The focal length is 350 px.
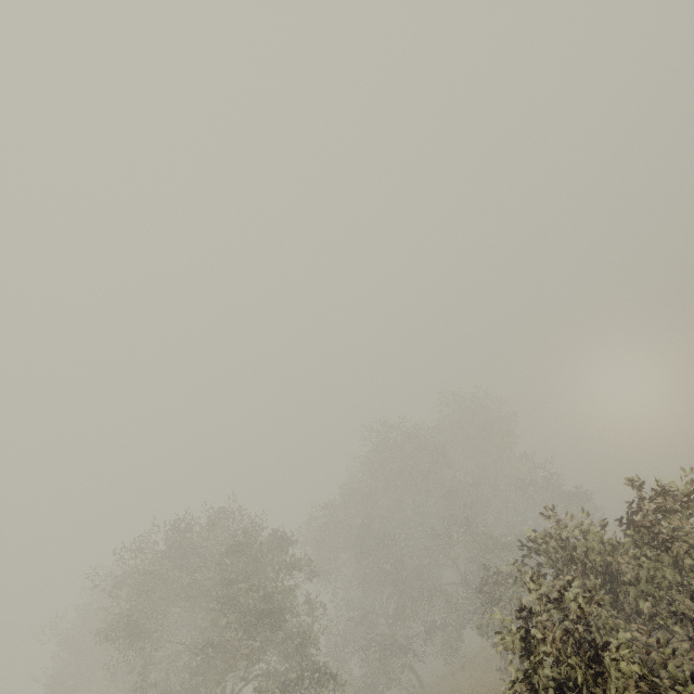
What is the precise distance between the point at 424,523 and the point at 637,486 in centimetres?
2170

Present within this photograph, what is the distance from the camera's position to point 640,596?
662cm

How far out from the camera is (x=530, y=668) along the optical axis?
179 inches

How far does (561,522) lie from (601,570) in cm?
115

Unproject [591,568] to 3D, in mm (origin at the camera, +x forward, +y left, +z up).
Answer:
(7973, -5618, -5095)

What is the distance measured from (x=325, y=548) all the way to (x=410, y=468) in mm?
9647

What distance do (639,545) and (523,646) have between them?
4.42 m

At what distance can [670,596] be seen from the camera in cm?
778

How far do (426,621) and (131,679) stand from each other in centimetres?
1885

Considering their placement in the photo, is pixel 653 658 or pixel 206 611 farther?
pixel 206 611

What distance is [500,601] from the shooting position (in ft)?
46.3

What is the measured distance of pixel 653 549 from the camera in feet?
23.2

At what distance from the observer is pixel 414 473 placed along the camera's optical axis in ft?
90.3

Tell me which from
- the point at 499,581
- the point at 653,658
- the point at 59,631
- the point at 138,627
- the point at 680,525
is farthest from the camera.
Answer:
the point at 59,631

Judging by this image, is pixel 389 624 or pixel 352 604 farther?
pixel 352 604

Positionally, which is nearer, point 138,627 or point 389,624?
point 138,627

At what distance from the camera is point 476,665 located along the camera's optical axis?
808 inches

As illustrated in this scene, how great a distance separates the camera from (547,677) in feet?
15.5

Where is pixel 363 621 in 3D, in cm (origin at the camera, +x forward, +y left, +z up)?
(2622, -127, -2077)

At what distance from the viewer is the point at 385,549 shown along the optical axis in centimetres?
2583

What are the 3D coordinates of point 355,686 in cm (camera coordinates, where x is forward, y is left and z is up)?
(2312, -54, -2266)

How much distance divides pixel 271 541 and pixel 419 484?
12.6m

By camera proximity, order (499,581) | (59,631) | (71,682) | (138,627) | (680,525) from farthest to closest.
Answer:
1. (59,631)
2. (71,682)
3. (499,581)
4. (138,627)
5. (680,525)
